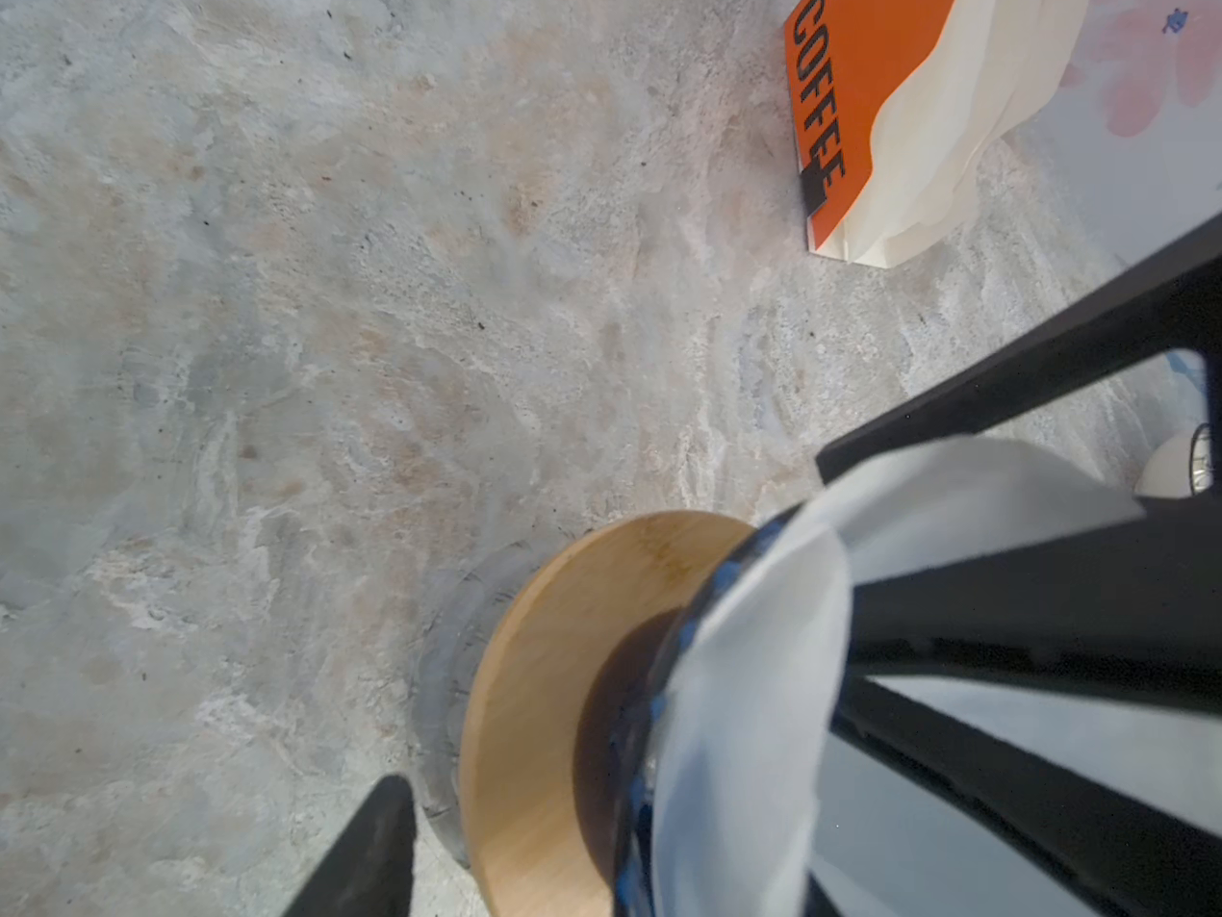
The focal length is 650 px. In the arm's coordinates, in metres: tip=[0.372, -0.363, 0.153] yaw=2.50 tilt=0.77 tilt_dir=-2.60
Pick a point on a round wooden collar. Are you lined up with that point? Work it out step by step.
Round wooden collar: pixel (554, 724)
Going straight down, the gripper lands at: (497, 759)
Gap right in the image ≈ 0.011 m
Gap up in the image ≈ 0.005 m
Image right, in the arm's axes = (cos(yaw), sin(yaw)) = (cos(2.50), sin(2.50)) = (-0.801, 0.598)
Image up, in the arm's axes = (-sin(yaw), cos(yaw)) = (-0.598, -0.801)
Move = gap right × image right + gap up × image up = 0.011 × (-0.801, 0.598) + 0.005 × (-0.598, -0.801) = (-0.012, 0.003) m
Goal = tip + move = (0.372, -0.363) + (-0.012, 0.003) = (0.360, -0.360) m
Length of the move = √((-0.012)² + 0.003²) = 0.012 m
Lined up (within 0.02 m)? 0.012 < 0.02, so yes
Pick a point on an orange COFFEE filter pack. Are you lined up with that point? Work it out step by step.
Orange COFFEE filter pack: pixel (852, 74)
Going straight down, the gripper lands at: (497, 759)
Gap right in the image ≈ 0.181 m
Gap up in the image ≈ 0.246 m
Image right, in the arm's axes = (cos(yaw), sin(yaw)) = (cos(2.50), sin(2.50)) = (-0.801, 0.598)
Image up, in the arm's axes = (-sin(yaw), cos(yaw)) = (-0.598, -0.801)
Move = gap right × image right + gap up × image up = 0.181 × (-0.801, 0.598) + 0.246 × (-0.598, -0.801) = (-0.292, -0.089) m
Goal = tip + move = (0.372, -0.363) + (-0.292, -0.089) = (0.080, -0.452) m
Length of the move = √((-0.292)² + (-0.089)²) = 0.305 m
Lined up (within 0.02 m)? 0.305 ≥ 0.02, so no
